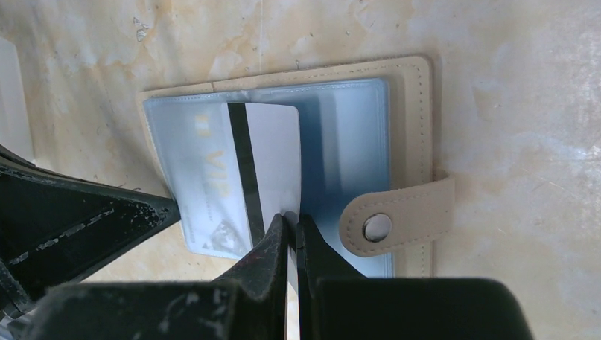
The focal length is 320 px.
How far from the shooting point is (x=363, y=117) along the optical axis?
0.130 m

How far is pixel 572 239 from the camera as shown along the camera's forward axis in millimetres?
108

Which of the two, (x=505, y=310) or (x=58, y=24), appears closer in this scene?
(x=505, y=310)

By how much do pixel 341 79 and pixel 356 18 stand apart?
0.075 ft

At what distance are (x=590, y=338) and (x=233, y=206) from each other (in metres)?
0.163

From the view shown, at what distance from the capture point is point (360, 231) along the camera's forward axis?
101 millimetres

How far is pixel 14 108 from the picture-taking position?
26.1 centimetres

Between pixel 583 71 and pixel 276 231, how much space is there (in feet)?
0.358

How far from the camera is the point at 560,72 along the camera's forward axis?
9.6 cm

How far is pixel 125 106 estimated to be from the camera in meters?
0.202

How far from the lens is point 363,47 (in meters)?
0.123

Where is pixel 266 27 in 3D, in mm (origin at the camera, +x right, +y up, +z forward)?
(-15, 61, 140)

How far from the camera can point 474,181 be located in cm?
11.8

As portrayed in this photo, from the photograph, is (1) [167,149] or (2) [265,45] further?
(1) [167,149]

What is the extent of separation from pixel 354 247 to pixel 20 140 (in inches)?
12.28

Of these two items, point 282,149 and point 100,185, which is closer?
point 282,149

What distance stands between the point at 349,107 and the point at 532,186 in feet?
0.236

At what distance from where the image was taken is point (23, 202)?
153 millimetres

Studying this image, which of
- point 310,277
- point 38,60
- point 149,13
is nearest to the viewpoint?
point 310,277

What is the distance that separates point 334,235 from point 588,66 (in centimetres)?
11.1

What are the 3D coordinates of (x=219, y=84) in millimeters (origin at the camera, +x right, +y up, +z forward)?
(-40, 42, 160)

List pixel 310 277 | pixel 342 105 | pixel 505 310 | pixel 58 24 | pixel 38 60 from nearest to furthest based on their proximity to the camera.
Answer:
pixel 505 310
pixel 310 277
pixel 342 105
pixel 58 24
pixel 38 60

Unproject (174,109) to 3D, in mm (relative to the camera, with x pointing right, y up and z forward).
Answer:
(-69, 33, 177)
